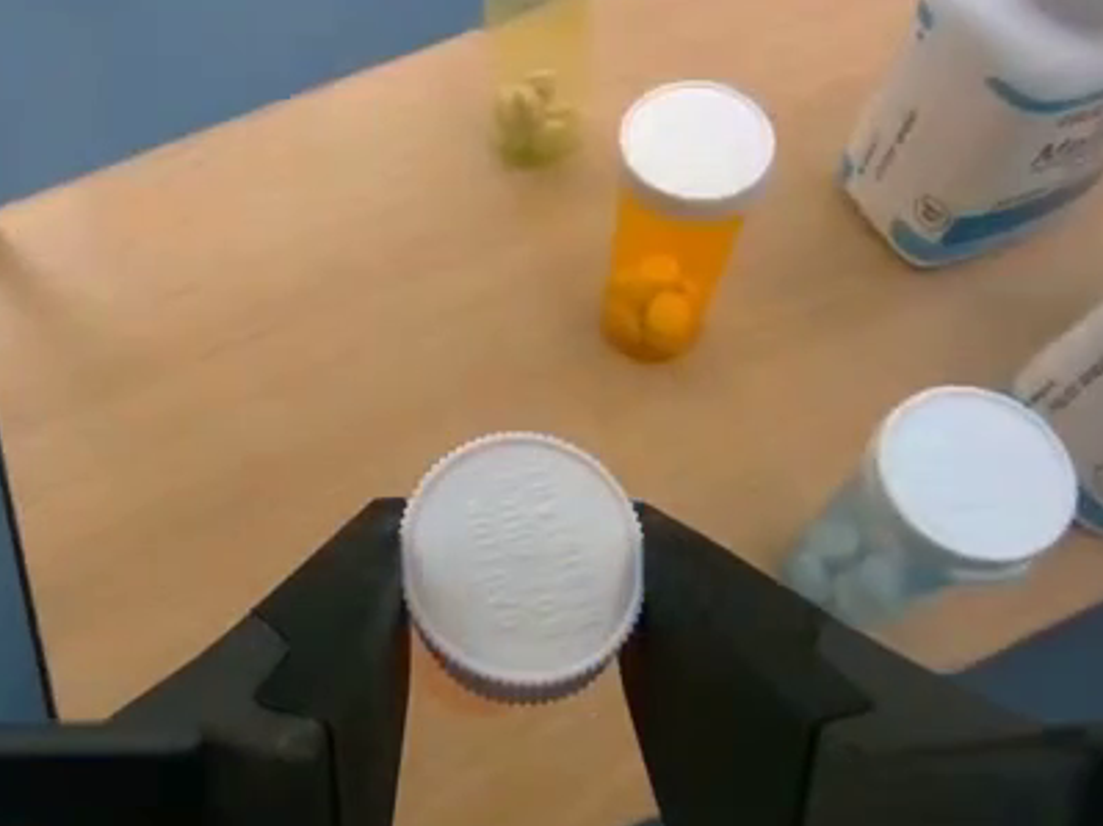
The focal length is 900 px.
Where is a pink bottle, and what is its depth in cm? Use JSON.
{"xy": [526, 564], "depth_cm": 9.0}
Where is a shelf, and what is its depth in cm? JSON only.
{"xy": [233, 404], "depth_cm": 20.7}
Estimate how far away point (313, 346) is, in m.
0.211
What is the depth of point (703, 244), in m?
0.163
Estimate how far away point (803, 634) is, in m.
0.071
